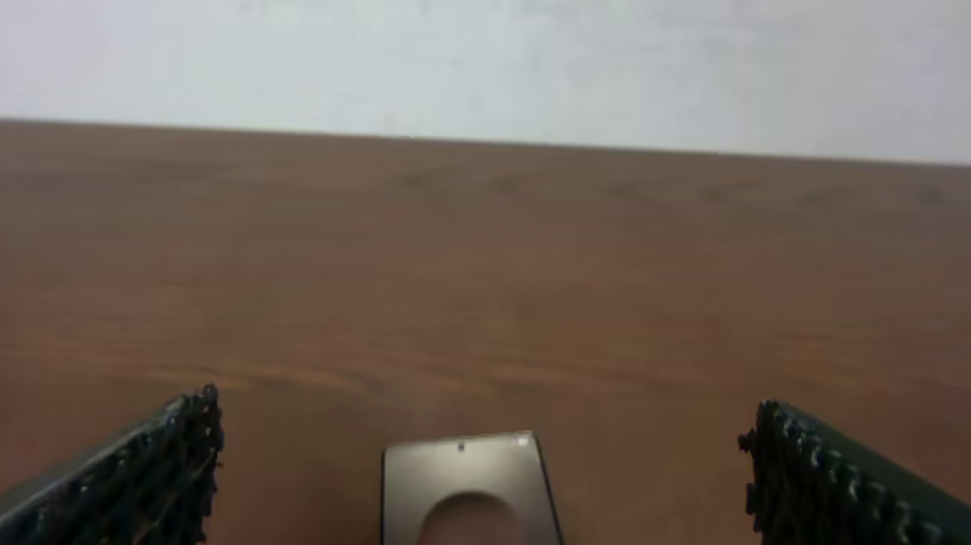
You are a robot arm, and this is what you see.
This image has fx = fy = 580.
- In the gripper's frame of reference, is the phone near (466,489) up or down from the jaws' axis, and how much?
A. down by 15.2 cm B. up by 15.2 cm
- A
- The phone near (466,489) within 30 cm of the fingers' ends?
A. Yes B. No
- A
